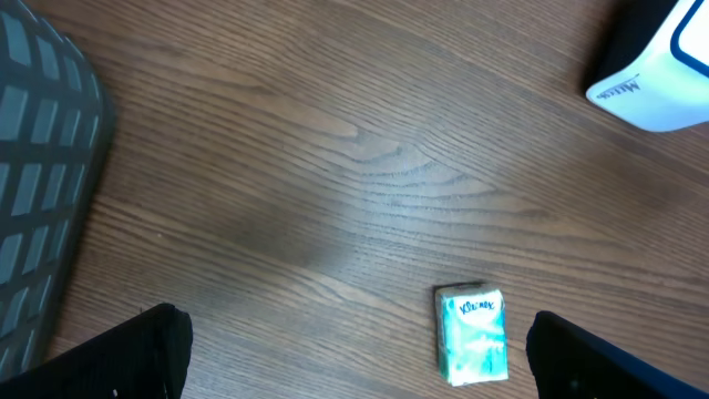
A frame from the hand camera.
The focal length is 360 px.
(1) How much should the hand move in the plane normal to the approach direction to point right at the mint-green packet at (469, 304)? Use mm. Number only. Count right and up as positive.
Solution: (+90, -127)
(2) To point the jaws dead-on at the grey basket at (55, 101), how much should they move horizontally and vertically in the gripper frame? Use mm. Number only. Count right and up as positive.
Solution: (-152, +38)
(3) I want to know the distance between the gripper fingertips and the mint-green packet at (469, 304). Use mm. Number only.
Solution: 215
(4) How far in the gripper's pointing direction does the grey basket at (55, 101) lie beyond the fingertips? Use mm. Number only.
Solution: 113
